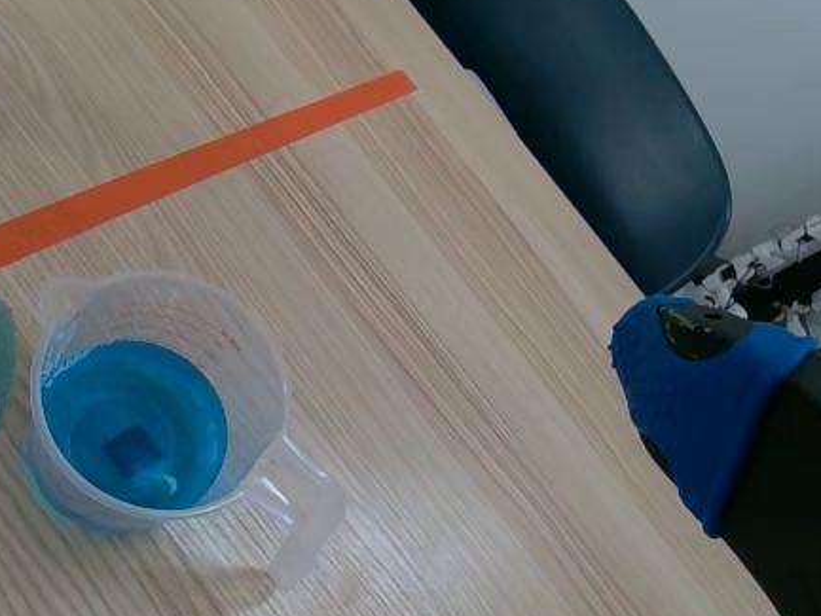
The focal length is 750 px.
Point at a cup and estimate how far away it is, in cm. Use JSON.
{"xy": [186, 315], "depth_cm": 30.3}
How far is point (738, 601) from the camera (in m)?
0.50
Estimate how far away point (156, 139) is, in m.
0.42
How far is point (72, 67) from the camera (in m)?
0.41
